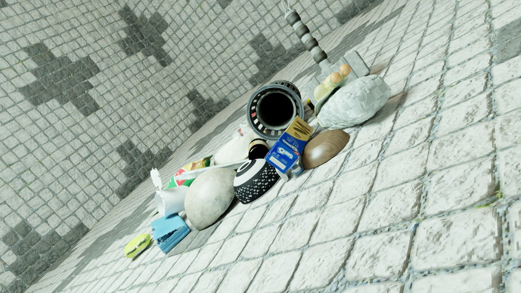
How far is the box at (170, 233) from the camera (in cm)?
105.1
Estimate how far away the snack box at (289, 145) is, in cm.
84.6
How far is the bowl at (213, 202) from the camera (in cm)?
94.7
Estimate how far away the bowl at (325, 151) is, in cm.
78.5
